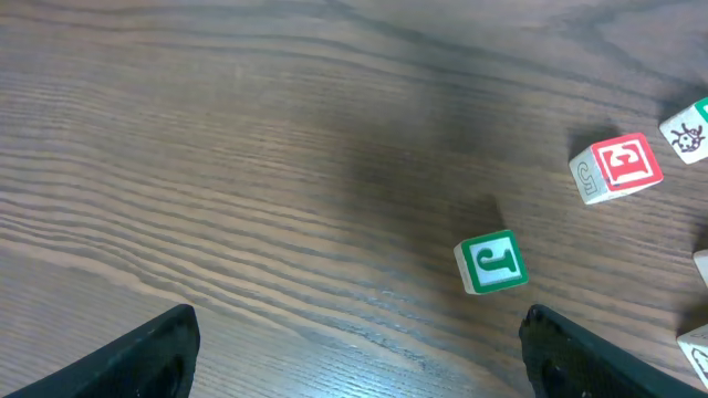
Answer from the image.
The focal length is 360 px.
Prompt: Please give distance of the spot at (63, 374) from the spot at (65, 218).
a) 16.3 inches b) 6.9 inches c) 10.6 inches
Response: c

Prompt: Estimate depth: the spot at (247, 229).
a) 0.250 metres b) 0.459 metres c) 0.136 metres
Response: a

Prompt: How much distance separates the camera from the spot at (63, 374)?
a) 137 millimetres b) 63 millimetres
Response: b

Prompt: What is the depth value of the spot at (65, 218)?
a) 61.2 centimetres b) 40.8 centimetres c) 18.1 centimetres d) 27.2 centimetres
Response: d

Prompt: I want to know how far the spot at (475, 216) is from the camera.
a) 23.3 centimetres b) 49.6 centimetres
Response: a

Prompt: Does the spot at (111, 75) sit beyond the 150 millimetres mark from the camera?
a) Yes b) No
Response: a

